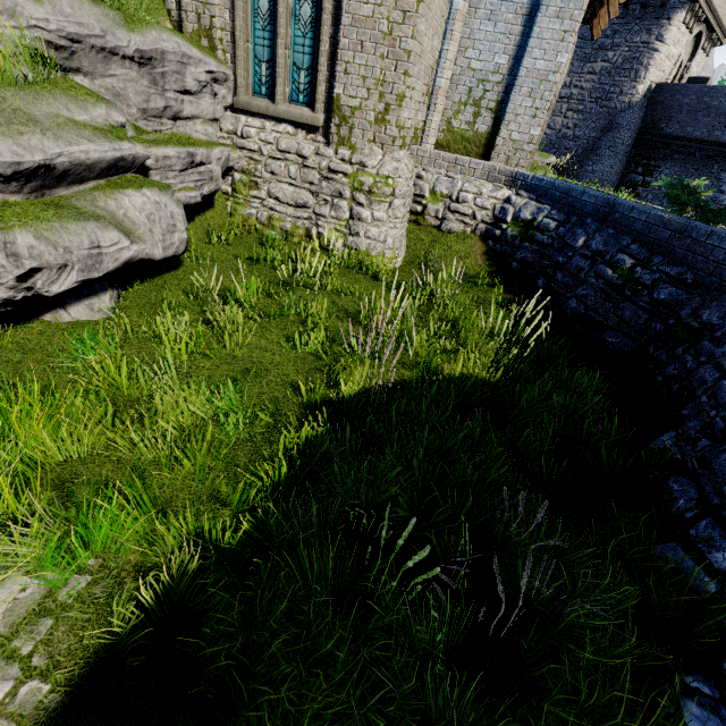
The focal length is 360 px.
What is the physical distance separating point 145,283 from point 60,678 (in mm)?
5768

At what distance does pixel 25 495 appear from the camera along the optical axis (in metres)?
2.93

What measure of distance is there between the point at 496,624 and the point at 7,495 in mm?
4038

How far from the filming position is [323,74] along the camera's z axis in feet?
26.3

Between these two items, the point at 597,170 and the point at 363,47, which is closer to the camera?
the point at 363,47

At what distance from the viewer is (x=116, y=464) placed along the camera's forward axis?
3566mm

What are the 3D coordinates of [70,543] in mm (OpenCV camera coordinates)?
(-2186, 1354, 2717)

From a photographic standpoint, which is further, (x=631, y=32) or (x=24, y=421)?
(x=631, y=32)

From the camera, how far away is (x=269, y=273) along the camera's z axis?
7.81 metres

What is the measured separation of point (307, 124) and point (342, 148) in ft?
3.26

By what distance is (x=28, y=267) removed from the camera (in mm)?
4129

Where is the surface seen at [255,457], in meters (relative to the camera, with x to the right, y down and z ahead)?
(-1.16, 1.03, 3.94)

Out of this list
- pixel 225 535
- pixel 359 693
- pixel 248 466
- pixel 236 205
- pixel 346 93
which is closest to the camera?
pixel 359 693

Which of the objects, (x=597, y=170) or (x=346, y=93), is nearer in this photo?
(x=346, y=93)

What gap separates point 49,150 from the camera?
4.39m

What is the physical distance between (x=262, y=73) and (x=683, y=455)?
10.8 m

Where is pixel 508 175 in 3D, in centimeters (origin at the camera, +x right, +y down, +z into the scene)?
(354, -455, 880)

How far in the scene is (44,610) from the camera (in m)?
2.53

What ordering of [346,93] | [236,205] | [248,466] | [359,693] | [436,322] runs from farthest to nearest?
[236,205]
[346,93]
[436,322]
[248,466]
[359,693]

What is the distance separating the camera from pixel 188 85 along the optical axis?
7570mm

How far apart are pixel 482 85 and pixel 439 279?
219 inches

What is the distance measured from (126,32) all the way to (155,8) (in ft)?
10.6

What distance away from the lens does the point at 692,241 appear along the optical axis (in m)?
5.66
